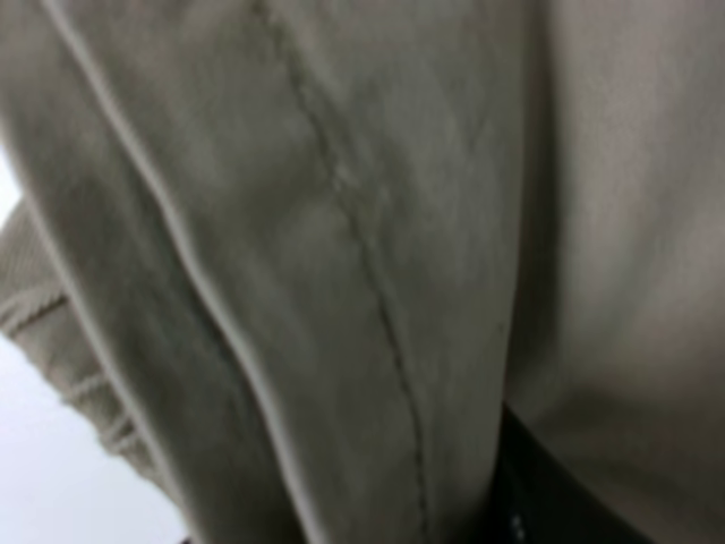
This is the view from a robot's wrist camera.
Seen from the camera, pixel (85, 455) lies at a depth of 20.7 cm.
The camera sees pixel (60, 481) at a depth of 20.9 cm.
From the lens, pixel (85, 458) is about 20.7 cm away.
Measured from the camera, pixel (94, 464) is 20.7 cm away.
